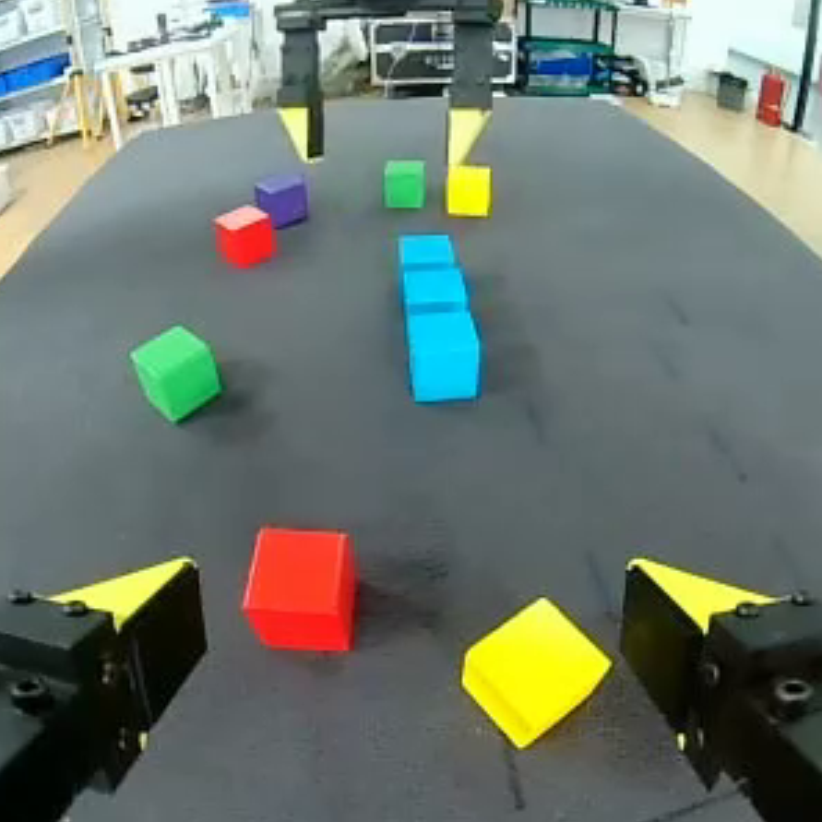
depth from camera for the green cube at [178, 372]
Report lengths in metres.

0.25 metres

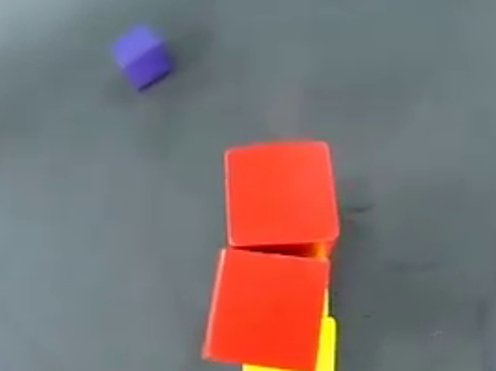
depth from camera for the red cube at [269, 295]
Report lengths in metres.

0.10 metres

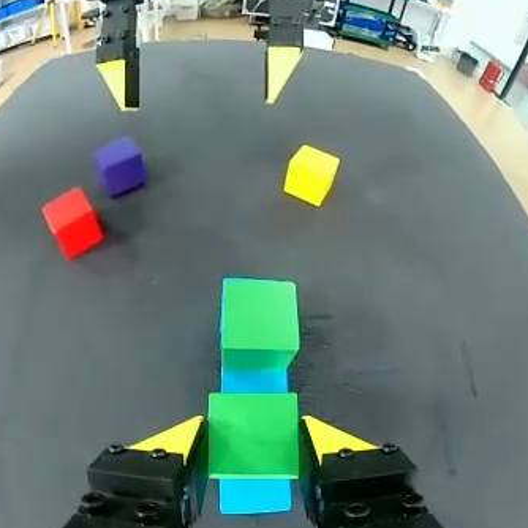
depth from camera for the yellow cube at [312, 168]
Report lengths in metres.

0.22 metres

